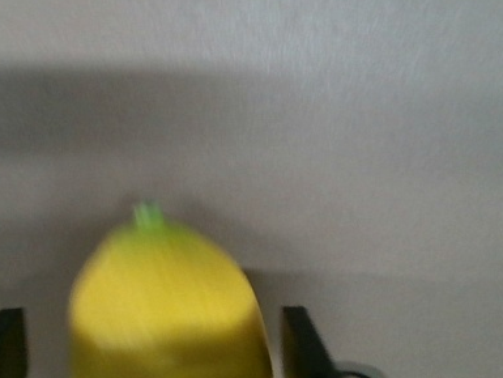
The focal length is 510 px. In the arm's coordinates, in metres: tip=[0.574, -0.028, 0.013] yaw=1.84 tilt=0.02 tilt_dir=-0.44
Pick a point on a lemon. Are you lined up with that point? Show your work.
Lemon: pixel (169, 343)
Where the gripper would land: (154, 321)
Gap right in the picture ≈ 0.007 m
Gap up in the picture ≈ 0.013 m, ignoring height (the point only appears below the landing spot because of the viewpoint)
Picture right, in the arm's axes = (cos(yaw), sin(yaw)) = (cos(1.84), sin(1.84)) = (-0.266, 0.964)
Picture up, in the arm's axes = (-sin(yaw), cos(yaw)) = (-0.964, -0.266)
Move = gap right × picture right + gap up × picture up = 0.007 × (-0.266, 0.964) + 0.013 × (-0.964, -0.266) = (-0.014, 0.003) m
Goal = tip + move = (0.574, -0.028) + (-0.014, 0.003) = (0.560, -0.025) m
Length of the move = √((-0.014)² + 0.003²) = 0.014 m
Lined up (within 0.02 m)? 0.014 < 0.02, so yes
